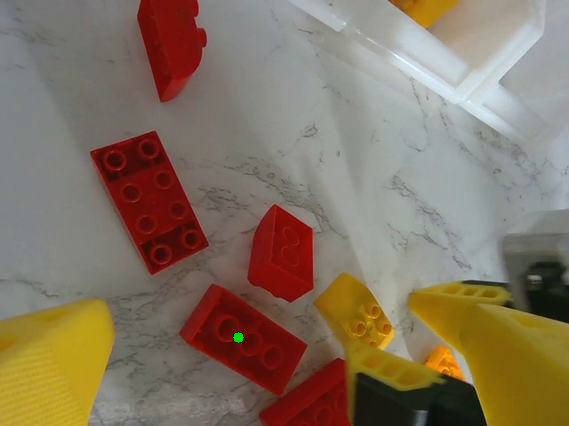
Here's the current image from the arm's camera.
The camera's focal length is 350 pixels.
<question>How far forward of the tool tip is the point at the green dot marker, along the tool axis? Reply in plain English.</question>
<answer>The approach depth from the fingertips to the point at the green dot marker is about 2.3 in.</answer>
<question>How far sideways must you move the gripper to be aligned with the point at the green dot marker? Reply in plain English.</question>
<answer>The arm's lateral step to align the jaws with the point at the green dot marker is 1.0 in to the left.</answer>
